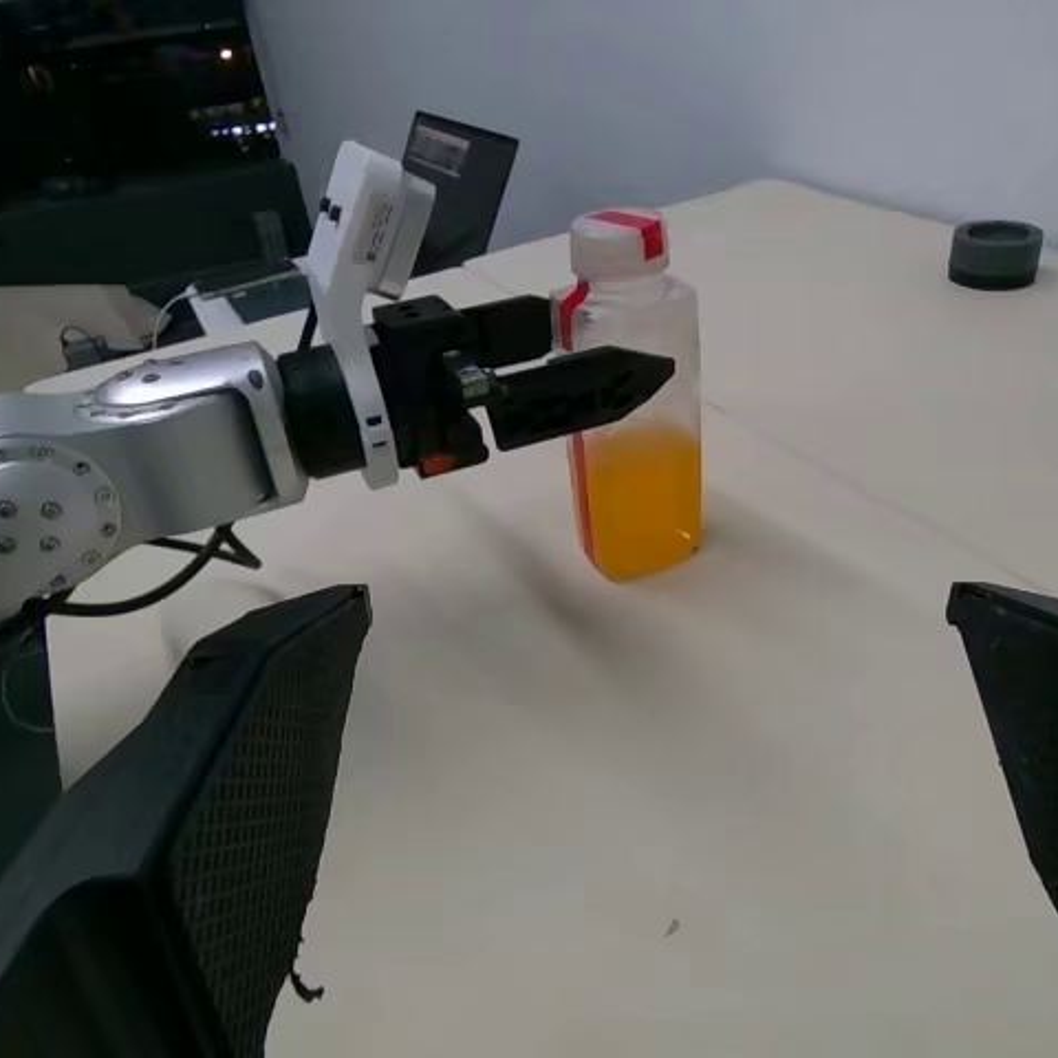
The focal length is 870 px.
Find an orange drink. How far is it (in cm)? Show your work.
Location: (640, 497)
Edge pixels: (619, 209), (640, 579)
Size in the image = √((640 - 619)² + (579 - 209)²) = 371 px
Real size ≈ 16.2 cm
Depth = focal length · real size / size in the image = 870 · 16.2 / 371 = 38.0 cm
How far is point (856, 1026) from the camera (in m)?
0.23
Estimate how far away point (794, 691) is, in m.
0.34
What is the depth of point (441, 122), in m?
1.08
